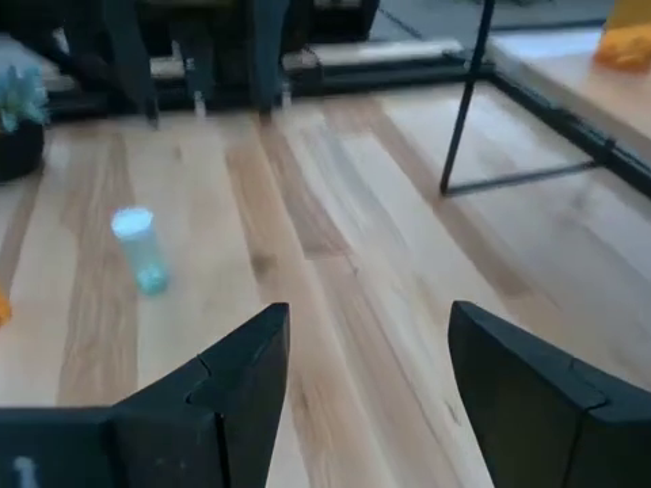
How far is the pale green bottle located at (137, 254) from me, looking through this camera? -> 11.8 in
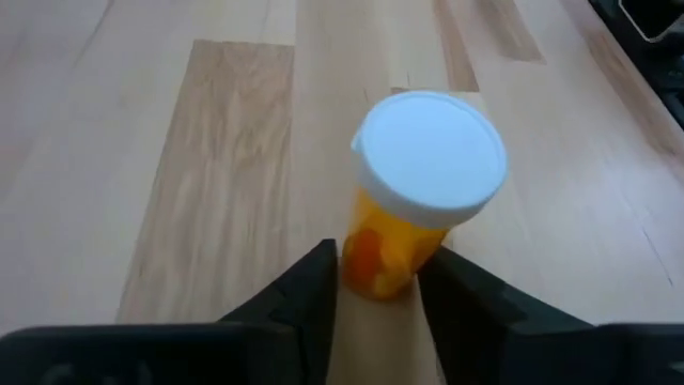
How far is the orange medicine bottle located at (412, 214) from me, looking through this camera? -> 2.2 in
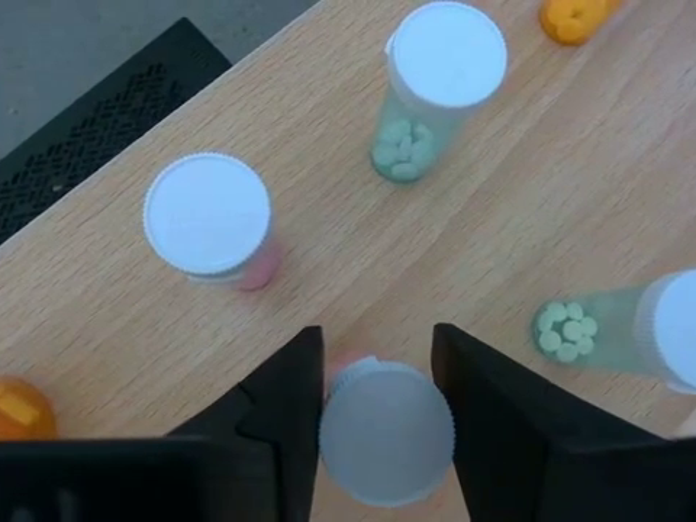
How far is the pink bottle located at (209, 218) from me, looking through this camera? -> 3.7 in
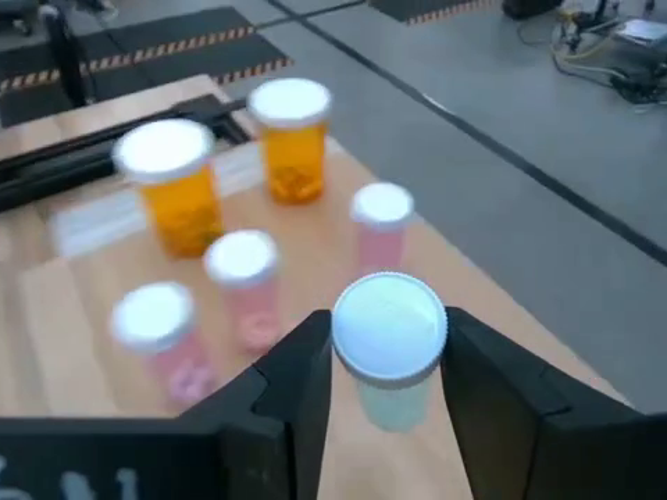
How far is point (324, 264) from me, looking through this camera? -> 10.2 in
